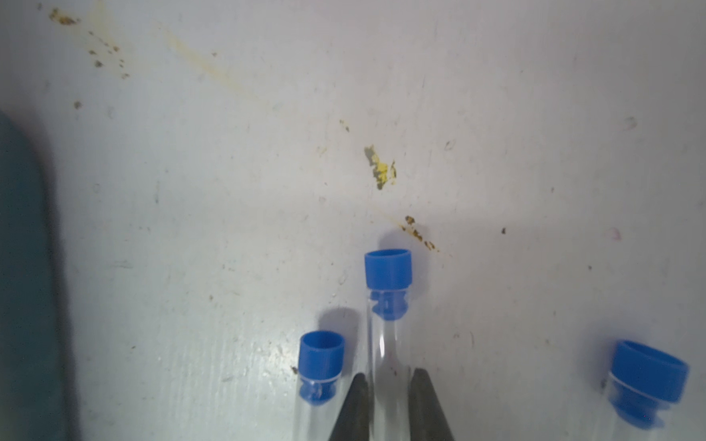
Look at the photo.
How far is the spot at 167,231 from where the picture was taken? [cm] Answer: Maybe 11.1 cm.
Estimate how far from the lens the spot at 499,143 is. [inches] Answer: Around 3.4 in.
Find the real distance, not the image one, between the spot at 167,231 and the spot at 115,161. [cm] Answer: It comes to 3.4 cm.
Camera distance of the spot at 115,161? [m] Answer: About 0.115 m.
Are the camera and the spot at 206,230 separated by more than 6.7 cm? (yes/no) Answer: Yes.
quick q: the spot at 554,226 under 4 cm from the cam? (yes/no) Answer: No.
